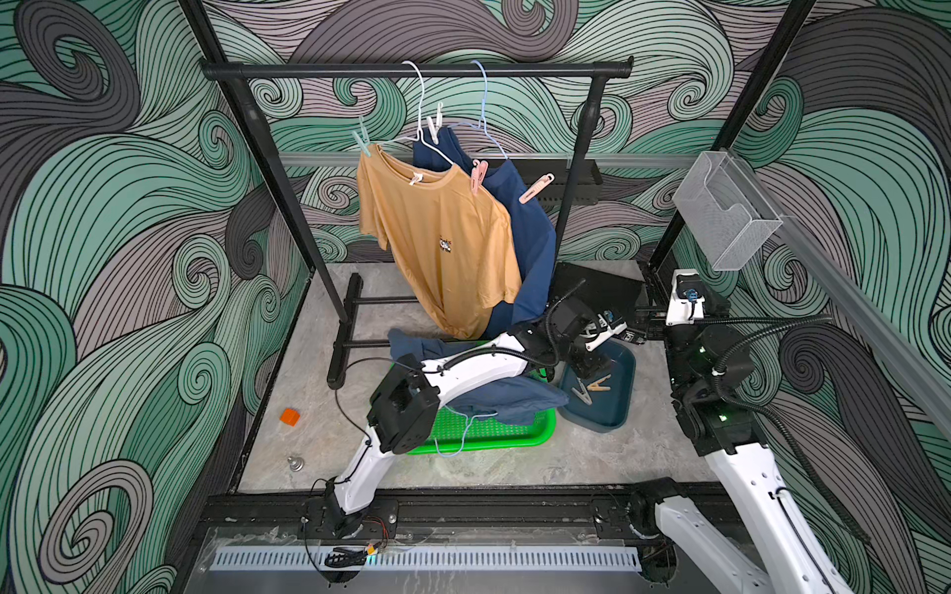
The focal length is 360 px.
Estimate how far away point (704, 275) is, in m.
1.029
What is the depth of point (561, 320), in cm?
64.6
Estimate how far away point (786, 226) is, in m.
0.734
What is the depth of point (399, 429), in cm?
51.3
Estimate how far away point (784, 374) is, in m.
0.779
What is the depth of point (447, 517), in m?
0.761
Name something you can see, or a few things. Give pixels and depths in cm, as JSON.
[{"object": "white grey clothespin", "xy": [583, 393], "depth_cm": 91.8}, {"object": "black base rail", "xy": [473, 517], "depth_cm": 76.2}, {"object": "pink white clothespin", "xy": [531, 191], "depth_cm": 59.7}, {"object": "black clothes rack", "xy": [343, 344], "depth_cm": 98.8}]
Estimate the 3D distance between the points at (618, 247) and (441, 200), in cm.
78.2
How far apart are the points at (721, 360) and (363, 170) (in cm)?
74.4
